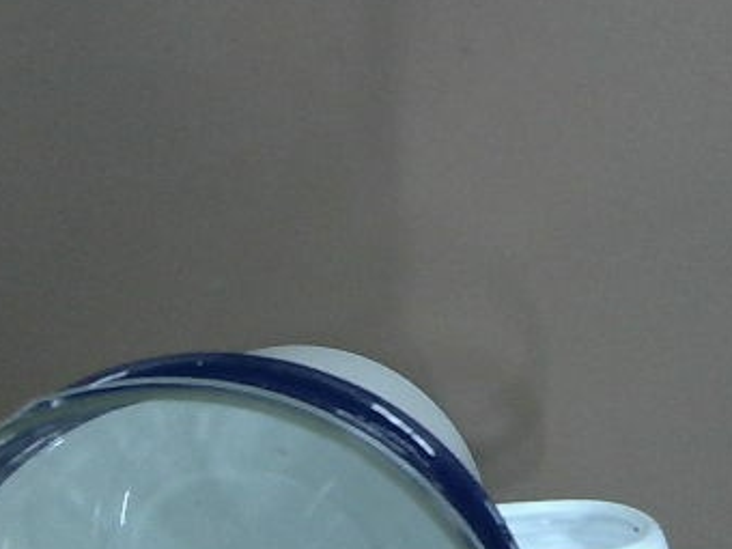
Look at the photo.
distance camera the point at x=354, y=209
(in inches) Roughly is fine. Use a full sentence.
The distance from the camera to the point at x=354, y=209 is 11 inches.
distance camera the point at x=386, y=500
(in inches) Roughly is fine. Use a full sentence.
The distance from the camera to the point at x=386, y=500 is 7 inches.
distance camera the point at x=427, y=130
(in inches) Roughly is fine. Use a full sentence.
The distance from the camera to the point at x=427, y=130 is 10 inches.
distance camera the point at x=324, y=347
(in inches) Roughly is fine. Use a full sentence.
The distance from the camera to the point at x=324, y=347 is 11 inches.
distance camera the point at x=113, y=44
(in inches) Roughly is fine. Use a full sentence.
The distance from the camera to the point at x=113, y=44 is 11 inches.
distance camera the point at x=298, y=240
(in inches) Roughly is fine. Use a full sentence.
The distance from the camera to the point at x=298, y=240 is 11 inches.
